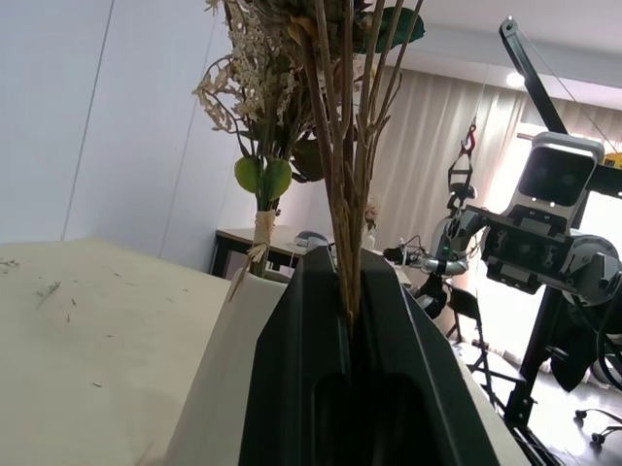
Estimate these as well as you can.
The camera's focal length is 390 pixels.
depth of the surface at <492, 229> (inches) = 11.5
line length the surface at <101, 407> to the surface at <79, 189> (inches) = 23.5
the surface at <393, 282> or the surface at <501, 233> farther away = surface at <501, 233>
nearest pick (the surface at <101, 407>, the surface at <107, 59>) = surface at <101, 407>
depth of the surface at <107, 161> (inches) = 32.1
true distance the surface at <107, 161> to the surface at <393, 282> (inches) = 35.0
